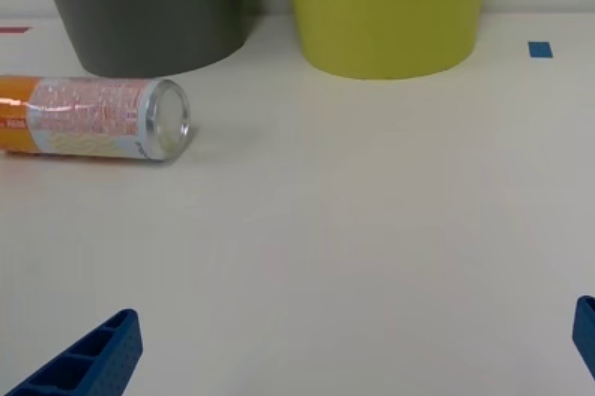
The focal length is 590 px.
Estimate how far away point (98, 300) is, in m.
0.280
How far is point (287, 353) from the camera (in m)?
0.248
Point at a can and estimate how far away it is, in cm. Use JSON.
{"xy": [95, 119], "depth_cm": 36.4}
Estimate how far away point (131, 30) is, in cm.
48.7
